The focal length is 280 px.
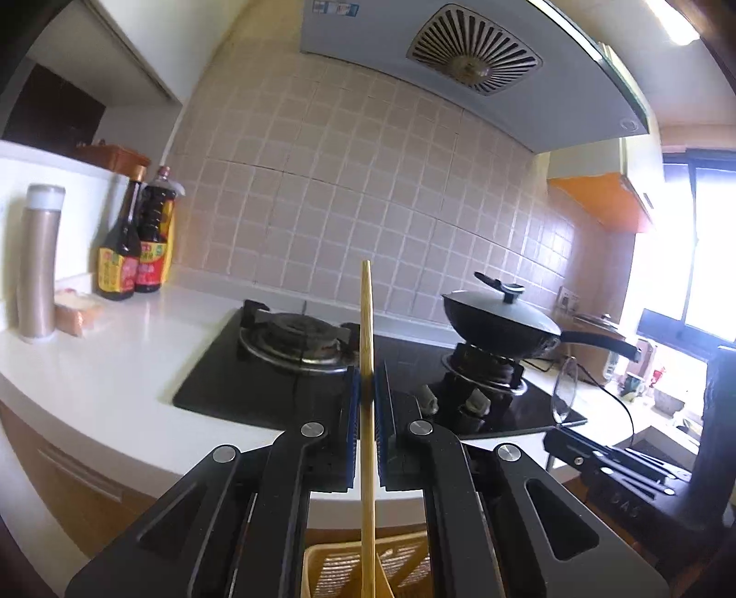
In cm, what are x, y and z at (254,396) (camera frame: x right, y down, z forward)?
(-13.5, 10.9, 30.3)

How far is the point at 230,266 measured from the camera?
68.9 centimetres

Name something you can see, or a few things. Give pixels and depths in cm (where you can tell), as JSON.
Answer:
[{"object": "steel flask", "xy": [39, 262]}, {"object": "yellow slotted basket", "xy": [322, 566]}, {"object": "pale wooden chopstick", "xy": [366, 322], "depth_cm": 14.3}, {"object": "spoon", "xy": [565, 391]}]

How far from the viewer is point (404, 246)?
0.793 m

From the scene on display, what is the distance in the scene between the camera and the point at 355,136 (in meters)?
0.686

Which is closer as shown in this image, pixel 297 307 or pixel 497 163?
pixel 297 307

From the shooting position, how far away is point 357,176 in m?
0.716

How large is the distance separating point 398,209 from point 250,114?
0.512 meters

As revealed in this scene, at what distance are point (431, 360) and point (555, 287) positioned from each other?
744 millimetres

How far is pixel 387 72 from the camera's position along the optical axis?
64.1 centimetres

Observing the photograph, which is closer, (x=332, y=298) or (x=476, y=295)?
(x=476, y=295)

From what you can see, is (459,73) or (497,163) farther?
(497,163)

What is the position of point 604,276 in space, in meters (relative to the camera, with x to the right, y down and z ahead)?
(1.163, -0.139, 1.022)

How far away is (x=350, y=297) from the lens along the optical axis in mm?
789

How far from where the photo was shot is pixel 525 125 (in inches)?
27.57

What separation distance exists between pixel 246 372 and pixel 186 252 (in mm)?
500

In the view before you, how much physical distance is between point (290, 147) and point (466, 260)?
0.623 m

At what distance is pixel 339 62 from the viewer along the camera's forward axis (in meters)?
0.610
